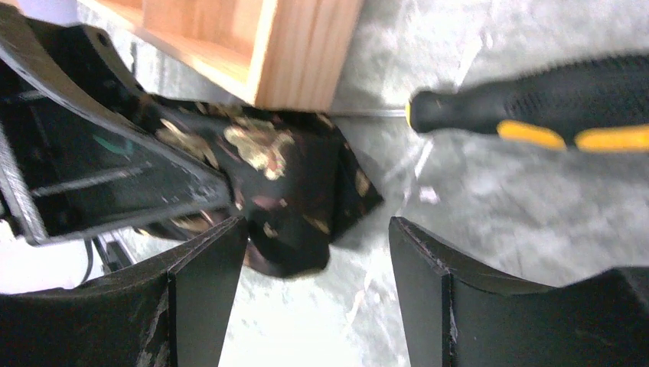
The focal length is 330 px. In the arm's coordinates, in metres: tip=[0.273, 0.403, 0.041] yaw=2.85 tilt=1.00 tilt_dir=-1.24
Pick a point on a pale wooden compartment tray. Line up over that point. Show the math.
Pale wooden compartment tray: at (266, 46)
Spot straight below the gripper: (317, 223)
Error right in the image ≈ -0.004 m
Error up in the image ≈ 0.073 m
Image right, in the arm's axes = (cos(yaw), sin(yaw)) = (cos(2.85), sin(2.85)) = (-0.958, 0.287)
Image up, in the arm's axes = (-sin(yaw), cos(yaw)) = (-0.287, -0.958)
Move = error right * image right + error up * image up = -0.004 * (-0.958, 0.287) + 0.073 * (-0.287, -0.958) = (-0.017, -0.071) m
Goal = tip + move = (0.273, 0.403) + (-0.017, -0.071) = (0.256, 0.332) m
Distance to move = sqrt((-0.017)^2 + (-0.071)^2) = 0.073 m
Lined up before the move (within 0.02 m)? 0.073 >= 0.02, so no
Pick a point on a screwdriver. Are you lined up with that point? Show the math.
Screwdriver: at (575, 105)
Spot straight below the gripper: (317, 223)
Error right in the image ≈ 0.091 m
Error up in the image ≈ 0.046 m
Image right, in the arm's axes = (cos(yaw), sin(yaw)) = (cos(2.85), sin(2.85)) = (-0.958, 0.287)
Image up, in the arm's axes = (-sin(yaw), cos(yaw)) = (-0.287, -0.958)
Move = error right * image right + error up * image up = 0.091 * (-0.958, 0.287) + 0.046 * (-0.287, -0.958) = (-0.100, -0.018) m
Goal = tip + move = (0.273, 0.403) + (-0.100, -0.018) = (0.173, 0.385) m
Distance to move = sqrt((-0.100)^2 + (-0.018)^2) = 0.102 m
Lined up (within 0.02 m)? 0.102 >= 0.02, so no
